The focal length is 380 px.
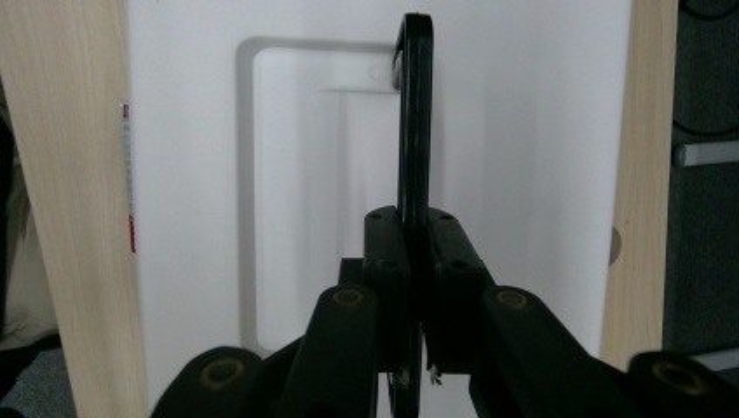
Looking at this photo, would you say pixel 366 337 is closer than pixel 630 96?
Yes

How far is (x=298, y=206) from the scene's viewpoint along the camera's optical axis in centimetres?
16.9

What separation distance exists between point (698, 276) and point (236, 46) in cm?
163.6

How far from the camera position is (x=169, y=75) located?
148mm

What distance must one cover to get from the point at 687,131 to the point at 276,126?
1467 millimetres

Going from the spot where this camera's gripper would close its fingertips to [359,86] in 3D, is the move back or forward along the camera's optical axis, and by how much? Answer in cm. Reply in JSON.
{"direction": "forward", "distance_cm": 5.0}

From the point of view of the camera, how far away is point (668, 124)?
15.83 inches

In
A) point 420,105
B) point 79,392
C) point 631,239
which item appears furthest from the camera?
point 631,239

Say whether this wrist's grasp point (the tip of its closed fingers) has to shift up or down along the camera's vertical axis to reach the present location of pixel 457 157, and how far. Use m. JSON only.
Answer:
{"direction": "up", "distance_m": 0.029}

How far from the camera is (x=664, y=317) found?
1.268 m

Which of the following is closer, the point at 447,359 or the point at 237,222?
the point at 447,359

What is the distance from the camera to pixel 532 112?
16.8 cm

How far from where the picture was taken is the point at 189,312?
170mm

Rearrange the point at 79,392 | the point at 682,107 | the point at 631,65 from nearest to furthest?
the point at 79,392
the point at 631,65
the point at 682,107

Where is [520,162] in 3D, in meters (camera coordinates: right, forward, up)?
(0.068, 0.170, 0.021)

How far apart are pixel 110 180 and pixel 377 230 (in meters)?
0.293

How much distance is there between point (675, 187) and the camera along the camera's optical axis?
1.191 m

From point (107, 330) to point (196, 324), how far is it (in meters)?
0.207

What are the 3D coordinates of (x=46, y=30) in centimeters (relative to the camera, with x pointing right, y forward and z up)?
(-23.7, 27.7, 13.1)

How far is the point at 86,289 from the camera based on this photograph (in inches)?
12.09

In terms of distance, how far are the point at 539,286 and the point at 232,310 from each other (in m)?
0.143

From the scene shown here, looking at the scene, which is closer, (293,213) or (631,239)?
(293,213)

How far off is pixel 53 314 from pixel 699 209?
163.3 centimetres

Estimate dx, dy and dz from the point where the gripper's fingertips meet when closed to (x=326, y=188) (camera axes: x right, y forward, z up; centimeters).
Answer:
(-2.7, 5.6, 1.5)

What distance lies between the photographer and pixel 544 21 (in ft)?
0.531

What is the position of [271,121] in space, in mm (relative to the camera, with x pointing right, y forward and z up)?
(-42, 162, 37)

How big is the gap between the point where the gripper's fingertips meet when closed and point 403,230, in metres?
0.017
